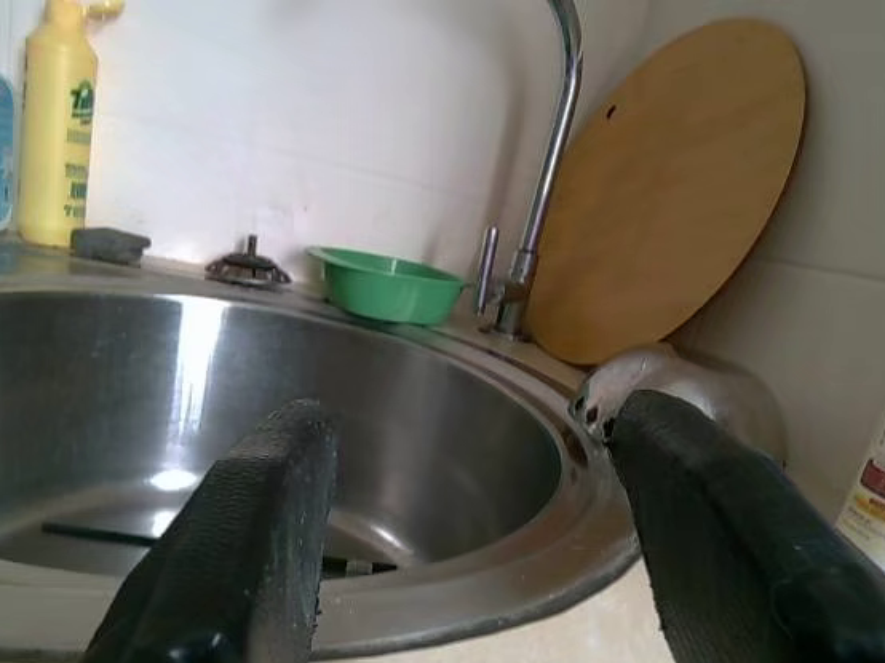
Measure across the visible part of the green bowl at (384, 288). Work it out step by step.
Actual span ≈ 11.2 cm
Endpoints: (324, 276), (454, 303)
Apparent span = √((454 - 324)² + (303 - 276)²) = 133 px
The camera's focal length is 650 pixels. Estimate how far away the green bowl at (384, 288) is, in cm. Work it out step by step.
Depth = focal length × actual span / apparent span = 650 × 11.2 / 133 = 54.7 cm
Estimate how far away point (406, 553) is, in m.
0.469
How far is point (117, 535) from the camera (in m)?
0.455
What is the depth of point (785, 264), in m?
0.403
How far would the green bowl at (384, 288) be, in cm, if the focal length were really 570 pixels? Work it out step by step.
Depth = focal length × actual span / apparent span = 570 × 11.2 / 133 = 48.0 cm
